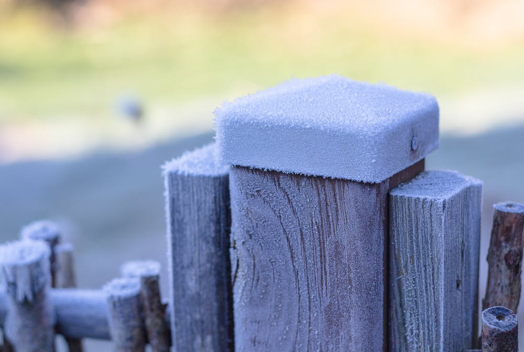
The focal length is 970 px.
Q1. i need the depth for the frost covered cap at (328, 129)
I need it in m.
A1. 0.599m

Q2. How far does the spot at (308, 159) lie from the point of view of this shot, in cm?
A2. 60.7cm

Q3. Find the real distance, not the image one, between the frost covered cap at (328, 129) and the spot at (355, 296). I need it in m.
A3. 0.111m

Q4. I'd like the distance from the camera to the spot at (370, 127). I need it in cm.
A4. 59.4cm

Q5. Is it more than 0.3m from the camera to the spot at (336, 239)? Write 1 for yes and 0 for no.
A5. 1

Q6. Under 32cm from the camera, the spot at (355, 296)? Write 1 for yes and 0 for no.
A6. 0

